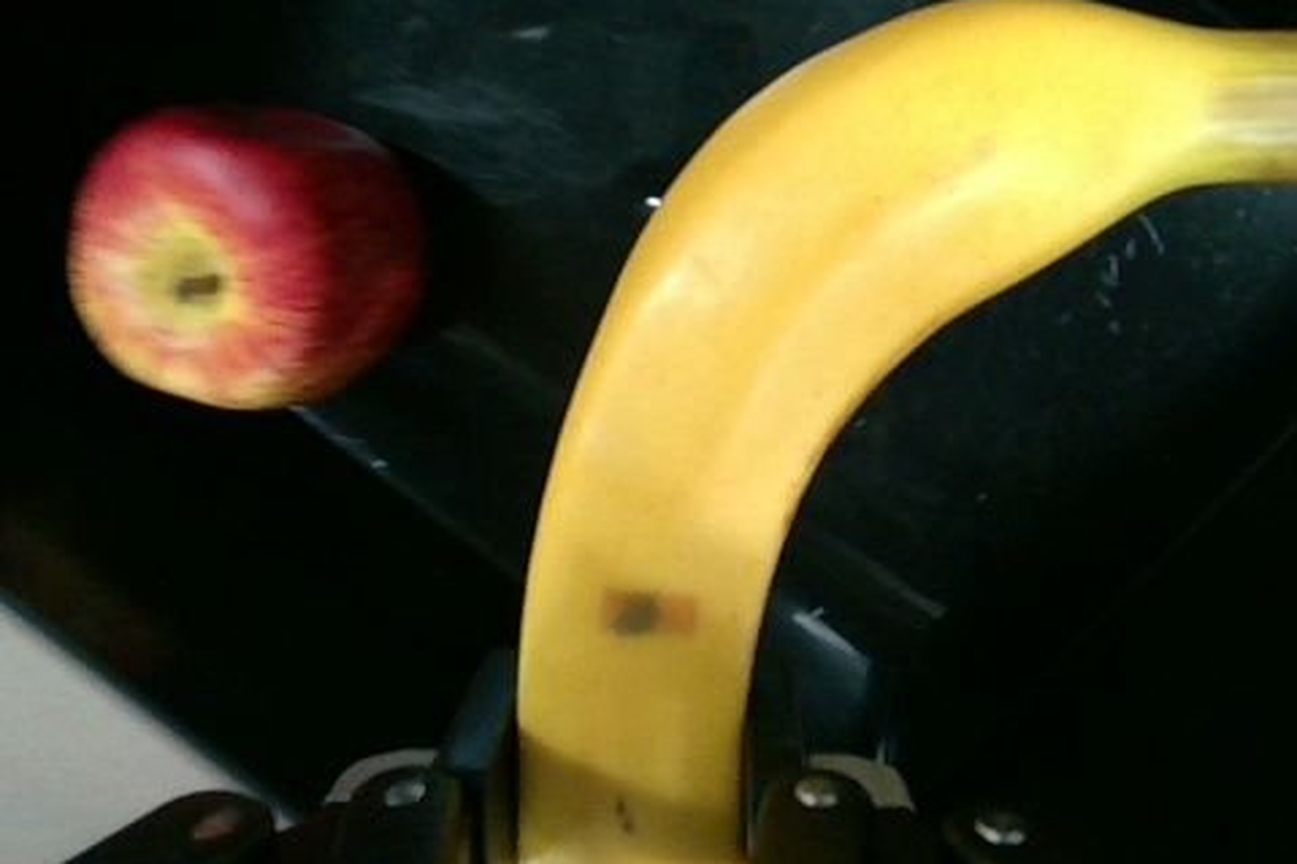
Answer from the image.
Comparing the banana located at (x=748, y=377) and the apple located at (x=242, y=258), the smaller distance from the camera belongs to the banana.
